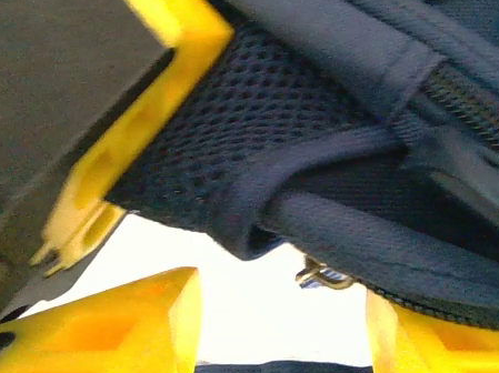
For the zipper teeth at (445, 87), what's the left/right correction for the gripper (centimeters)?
Right 2.6 cm.

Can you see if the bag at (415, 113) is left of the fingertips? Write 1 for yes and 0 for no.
0

